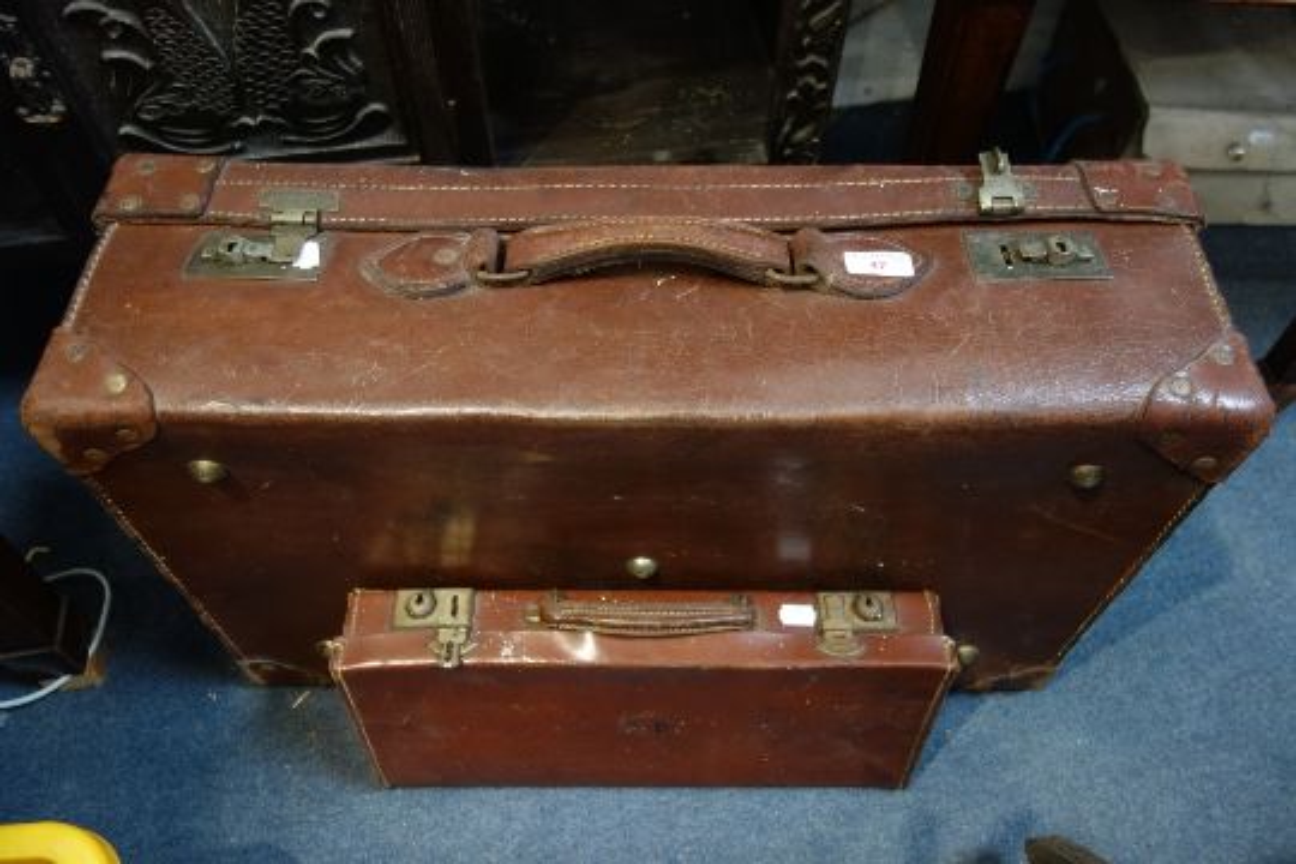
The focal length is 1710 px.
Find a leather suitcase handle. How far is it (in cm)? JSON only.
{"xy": [639, 248], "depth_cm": 92.5}
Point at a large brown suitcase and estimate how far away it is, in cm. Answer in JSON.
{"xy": [649, 387], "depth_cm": 91.4}
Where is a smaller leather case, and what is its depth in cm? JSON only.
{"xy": [642, 685], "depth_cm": 100.1}
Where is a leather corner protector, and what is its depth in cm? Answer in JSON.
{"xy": [1208, 411], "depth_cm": 90.7}
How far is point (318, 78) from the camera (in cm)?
114.8
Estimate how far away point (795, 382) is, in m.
0.92
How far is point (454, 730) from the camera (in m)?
1.06
